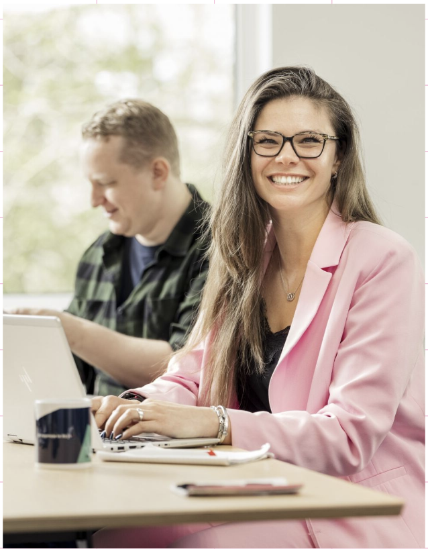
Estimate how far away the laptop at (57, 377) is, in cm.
197.1
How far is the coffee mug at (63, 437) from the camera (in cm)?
185.2
